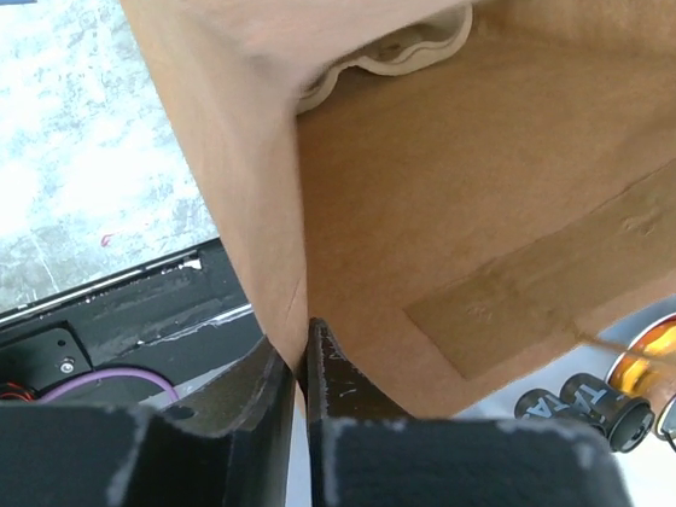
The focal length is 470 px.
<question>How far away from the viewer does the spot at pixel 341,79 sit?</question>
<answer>about 33.4 cm</answer>
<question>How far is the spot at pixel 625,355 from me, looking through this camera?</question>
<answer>about 71.7 cm</answer>
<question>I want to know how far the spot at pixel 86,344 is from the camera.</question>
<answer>about 40.2 cm</answer>
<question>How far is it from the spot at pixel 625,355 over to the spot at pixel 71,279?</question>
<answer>about 74.8 cm</answer>
